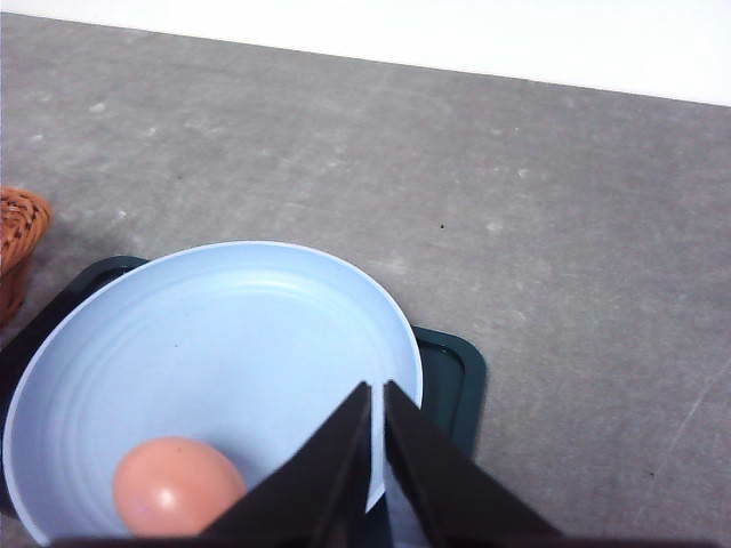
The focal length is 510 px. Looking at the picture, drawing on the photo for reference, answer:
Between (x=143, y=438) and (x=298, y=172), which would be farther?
(x=298, y=172)

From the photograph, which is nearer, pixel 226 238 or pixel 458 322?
pixel 458 322

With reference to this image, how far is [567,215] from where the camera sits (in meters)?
0.41

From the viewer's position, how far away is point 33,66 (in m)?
0.59

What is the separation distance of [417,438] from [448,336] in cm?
22.3

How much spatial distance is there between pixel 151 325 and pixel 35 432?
0.08m

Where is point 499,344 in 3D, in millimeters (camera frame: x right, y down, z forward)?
(77, 44, 320)

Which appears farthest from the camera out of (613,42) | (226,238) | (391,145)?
(613,42)

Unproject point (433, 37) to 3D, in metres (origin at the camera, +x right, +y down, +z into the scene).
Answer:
(0.066, -0.269, 0.592)

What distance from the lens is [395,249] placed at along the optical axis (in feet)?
1.25

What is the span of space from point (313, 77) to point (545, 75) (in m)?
0.26

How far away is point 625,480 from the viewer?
0.26 m

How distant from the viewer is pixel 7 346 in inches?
11.85

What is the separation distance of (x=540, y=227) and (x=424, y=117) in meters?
0.19

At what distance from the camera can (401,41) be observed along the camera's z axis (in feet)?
1.98

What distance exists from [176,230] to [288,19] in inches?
14.21

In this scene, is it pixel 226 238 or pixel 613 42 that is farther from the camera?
pixel 613 42

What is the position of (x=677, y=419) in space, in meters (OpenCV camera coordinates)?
(0.166, 0.081, 0.285)

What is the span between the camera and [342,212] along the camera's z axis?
0.41 m

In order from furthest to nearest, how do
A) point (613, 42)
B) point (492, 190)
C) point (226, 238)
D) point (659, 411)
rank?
point (613, 42)
point (492, 190)
point (226, 238)
point (659, 411)

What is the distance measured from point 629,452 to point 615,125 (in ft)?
1.21

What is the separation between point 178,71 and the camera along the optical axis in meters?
0.59

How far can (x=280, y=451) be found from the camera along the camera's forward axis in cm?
26.0
